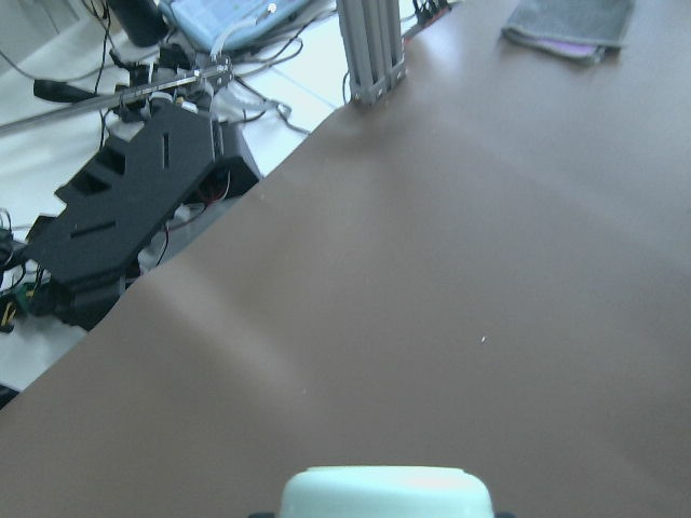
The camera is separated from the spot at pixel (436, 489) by 4.9 in.
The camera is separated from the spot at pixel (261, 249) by 19.6 in.
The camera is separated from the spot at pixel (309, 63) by 29.1 in.
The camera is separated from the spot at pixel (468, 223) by 18.3 in.
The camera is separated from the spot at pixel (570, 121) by 19.2 in.
